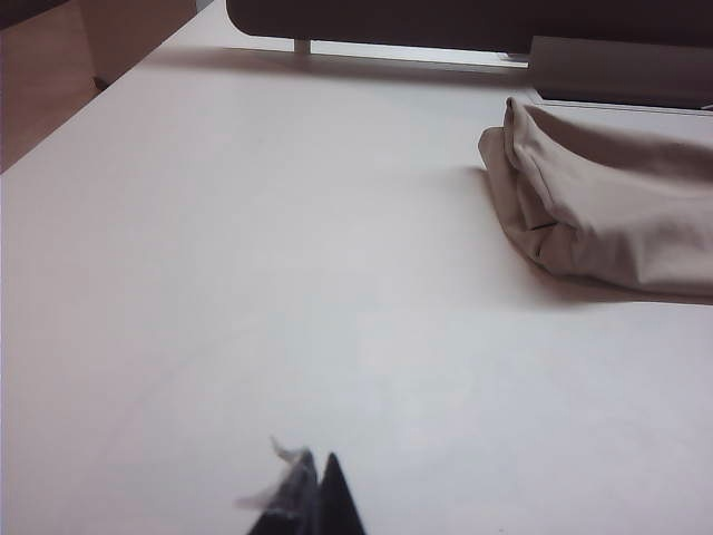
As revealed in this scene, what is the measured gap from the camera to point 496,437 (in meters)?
0.24

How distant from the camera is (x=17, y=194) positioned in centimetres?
39.1

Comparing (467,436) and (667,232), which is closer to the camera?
(467,436)

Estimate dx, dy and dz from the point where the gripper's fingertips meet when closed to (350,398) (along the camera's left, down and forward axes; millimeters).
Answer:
(-1, 28, 160)

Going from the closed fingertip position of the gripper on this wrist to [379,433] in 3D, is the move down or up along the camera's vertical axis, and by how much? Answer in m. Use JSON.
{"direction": "down", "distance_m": 0.040}

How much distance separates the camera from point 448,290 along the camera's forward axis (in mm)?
327

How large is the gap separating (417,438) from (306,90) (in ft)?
1.59

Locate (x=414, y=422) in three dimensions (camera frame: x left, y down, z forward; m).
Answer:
(-0.024, 0.075, 0.246)

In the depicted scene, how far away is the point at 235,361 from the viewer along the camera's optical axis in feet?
0.89

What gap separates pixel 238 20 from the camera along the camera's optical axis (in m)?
0.70

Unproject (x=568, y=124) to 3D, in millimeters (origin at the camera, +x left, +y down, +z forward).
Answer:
(-175, -125, 439)

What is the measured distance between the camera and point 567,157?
1.364 feet

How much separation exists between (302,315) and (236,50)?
0.56 meters

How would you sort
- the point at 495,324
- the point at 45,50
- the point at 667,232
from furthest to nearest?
the point at 45,50
the point at 667,232
the point at 495,324

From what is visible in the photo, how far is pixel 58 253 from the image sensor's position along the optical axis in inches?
13.19

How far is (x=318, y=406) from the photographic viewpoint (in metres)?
0.25

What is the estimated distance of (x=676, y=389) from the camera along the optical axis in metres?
0.27

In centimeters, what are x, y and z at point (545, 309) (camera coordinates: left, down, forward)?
(-11.3, 2.5, 31.8)

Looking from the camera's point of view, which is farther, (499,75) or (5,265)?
(499,75)

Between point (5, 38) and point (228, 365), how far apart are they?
348.1cm

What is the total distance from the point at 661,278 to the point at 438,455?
204 mm

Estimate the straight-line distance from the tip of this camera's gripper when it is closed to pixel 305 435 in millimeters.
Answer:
149

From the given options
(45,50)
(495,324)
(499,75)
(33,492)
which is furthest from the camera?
(45,50)

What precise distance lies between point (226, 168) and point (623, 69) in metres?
0.56

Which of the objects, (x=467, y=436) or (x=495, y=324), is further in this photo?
(x=495, y=324)

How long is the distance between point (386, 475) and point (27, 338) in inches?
8.11

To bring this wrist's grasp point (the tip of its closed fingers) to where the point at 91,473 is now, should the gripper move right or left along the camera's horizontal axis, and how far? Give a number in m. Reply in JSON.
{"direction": "left", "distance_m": 0.108}
